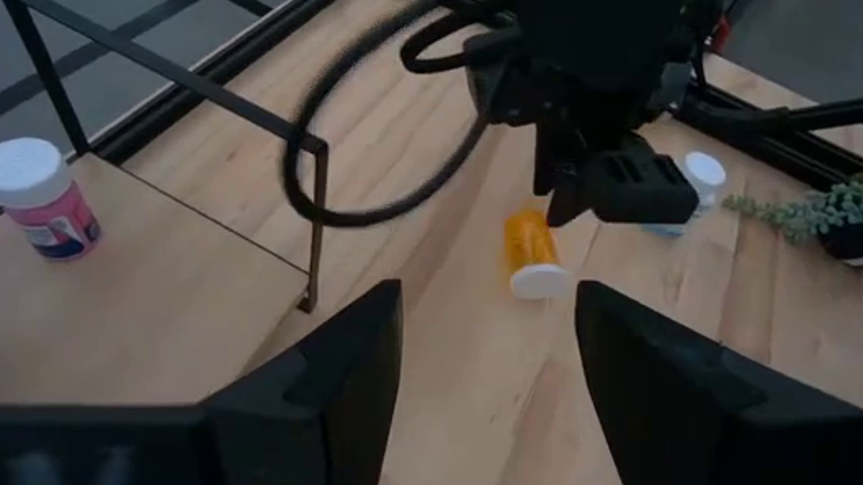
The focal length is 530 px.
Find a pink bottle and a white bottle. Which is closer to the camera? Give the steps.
Pink bottle: at (22, 170), depth: about 28.6 cm
White bottle: at (703, 170), depth: about 47.2 cm
Depths: 28.6 < 47.2
Closer to the camera: pink bottle
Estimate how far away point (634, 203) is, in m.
0.26
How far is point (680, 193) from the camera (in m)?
0.26
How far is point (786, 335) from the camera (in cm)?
49.4
